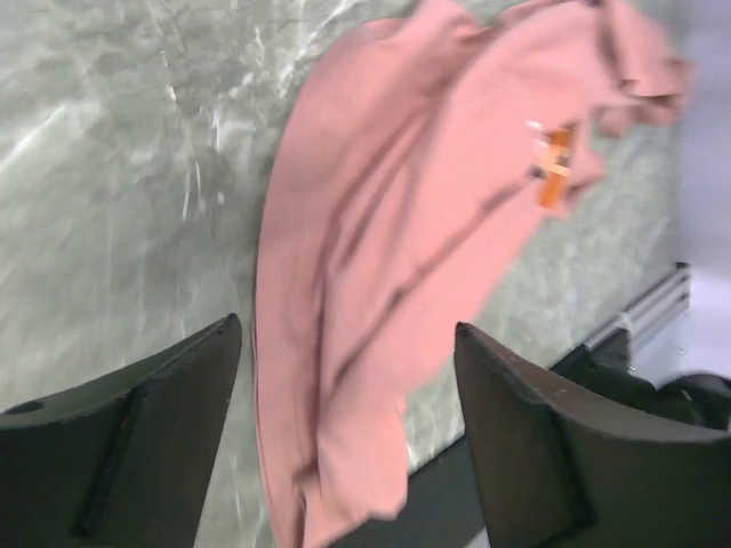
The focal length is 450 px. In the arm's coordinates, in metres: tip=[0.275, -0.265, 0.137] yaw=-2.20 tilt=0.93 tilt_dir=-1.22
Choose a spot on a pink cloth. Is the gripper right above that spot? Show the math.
Pink cloth: at (402, 208)
Spot straight below the gripper: (218, 279)
Gap right in the image ≈ 0.114 m
Gap up in the image ≈ 0.040 m
Image right, in the arm's axes = (cos(yaw), sin(yaw)) = (cos(-2.20), sin(-2.20)) = (-0.589, -0.808)
Image up, in the arm's axes = (-sin(yaw), cos(yaw)) = (0.808, -0.589)
Move = gap right × image right + gap up × image up = 0.114 × (-0.589, -0.808) + 0.040 × (0.808, -0.589) = (-0.035, -0.116) m
New position = tip + move = (0.275, -0.265) + (-0.035, -0.116) = (0.240, -0.381) m
Length of the move = √((-0.035)² + (-0.116)²) = 0.121 m
Lined up (within 0.02 m)? 0.121 ≥ 0.02, so no
